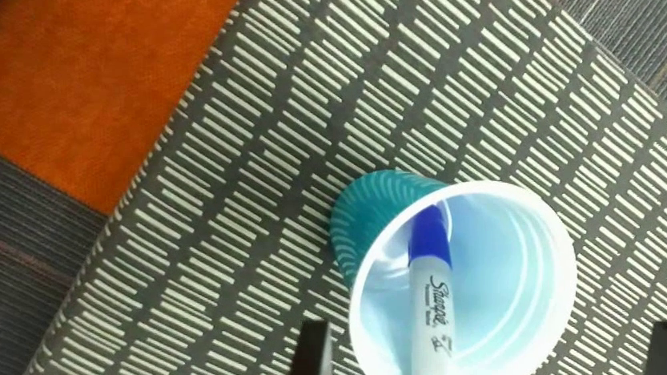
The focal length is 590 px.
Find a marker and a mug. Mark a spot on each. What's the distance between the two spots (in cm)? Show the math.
Marker: pixel (432, 315), depth ~ 25.3 cm
Mug: pixel (496, 279), depth ~ 27.1 cm
Difference in the image plane ~ 3.5 cm
Depth difference = 27.1 - 25.3 = 1.8 cm
Total distance = sqrt(difference in the image plane**2 + depth difference**2) = sqrt(3.5**2 + 1.8**2) = 3.9 cm
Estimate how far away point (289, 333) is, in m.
0.342
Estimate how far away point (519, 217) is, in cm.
24.1
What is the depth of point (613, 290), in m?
0.391
